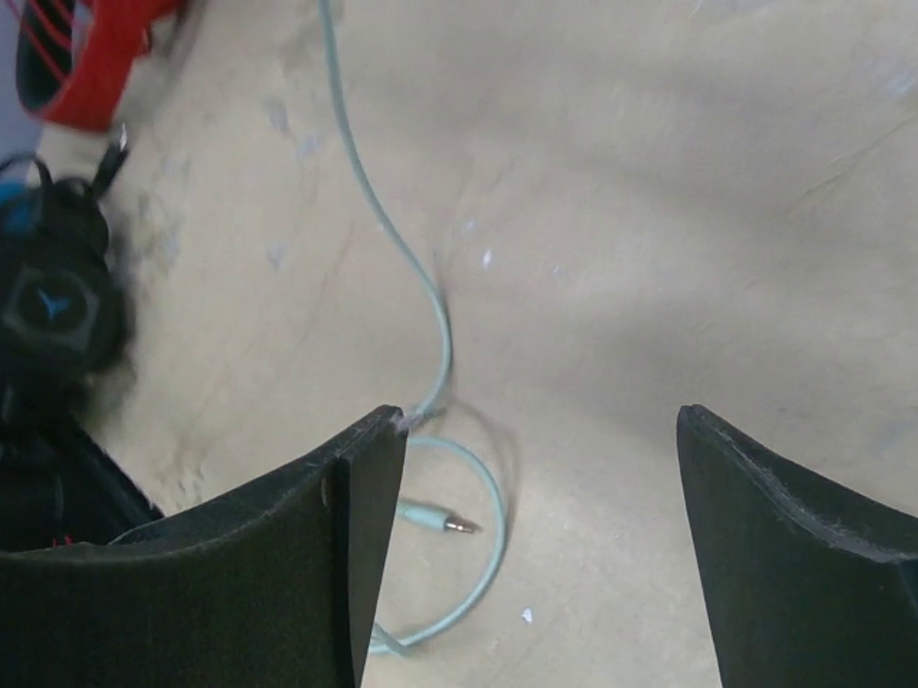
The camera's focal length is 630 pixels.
Estimate how far the small black headphones sits to the left or right of the gripper tips. Report lengths in centimetres. Format: JSON Use signs: + is left.
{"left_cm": 31.4}
Tell me how far into the scene the small black headphones sits, measured from the camera. Report lengths in centimetres. Format: JSON
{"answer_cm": 37.4}
